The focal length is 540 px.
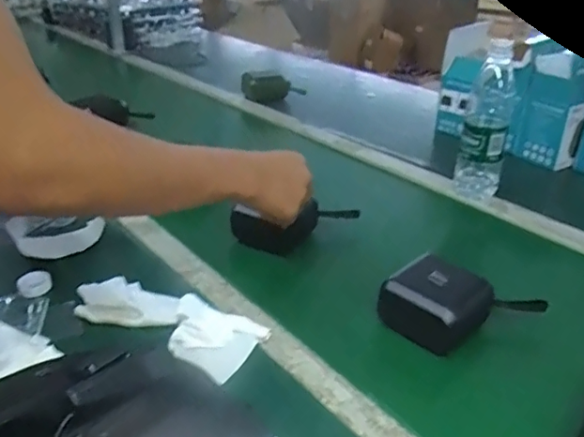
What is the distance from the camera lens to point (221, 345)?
0.524 metres

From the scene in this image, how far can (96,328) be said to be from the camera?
0.536 m

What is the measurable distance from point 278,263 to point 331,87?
2.320 feet

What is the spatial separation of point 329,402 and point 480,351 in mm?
437

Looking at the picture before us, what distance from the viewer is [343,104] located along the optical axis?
130.6 centimetres

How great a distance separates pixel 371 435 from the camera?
43.9cm

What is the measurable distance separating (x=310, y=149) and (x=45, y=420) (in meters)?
0.786

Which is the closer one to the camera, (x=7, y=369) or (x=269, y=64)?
(x=7, y=369)

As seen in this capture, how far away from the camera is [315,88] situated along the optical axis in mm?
1298

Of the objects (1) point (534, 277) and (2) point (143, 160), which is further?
(1) point (534, 277)

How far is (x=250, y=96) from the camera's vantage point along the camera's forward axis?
4.156 ft

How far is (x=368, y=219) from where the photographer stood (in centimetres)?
78.2

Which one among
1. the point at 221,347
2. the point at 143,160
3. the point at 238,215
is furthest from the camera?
the point at 238,215

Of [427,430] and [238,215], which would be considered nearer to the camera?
[238,215]

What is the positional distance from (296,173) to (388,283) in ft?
0.498

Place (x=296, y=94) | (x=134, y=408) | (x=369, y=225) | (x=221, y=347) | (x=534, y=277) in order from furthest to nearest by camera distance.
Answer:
(x=296, y=94) > (x=534, y=277) > (x=369, y=225) > (x=221, y=347) > (x=134, y=408)

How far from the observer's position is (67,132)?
1.242 ft

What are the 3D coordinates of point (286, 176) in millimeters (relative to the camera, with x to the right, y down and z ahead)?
(-5, -44, 577)

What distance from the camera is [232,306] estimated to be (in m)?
0.584

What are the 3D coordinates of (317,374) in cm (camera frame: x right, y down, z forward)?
(2.4, 14.3, 49.8)

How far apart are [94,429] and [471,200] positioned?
63.4 centimetres

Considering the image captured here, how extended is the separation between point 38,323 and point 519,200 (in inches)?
31.87

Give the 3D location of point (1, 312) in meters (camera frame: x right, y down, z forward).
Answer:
(-0.292, 0.095, 0.547)
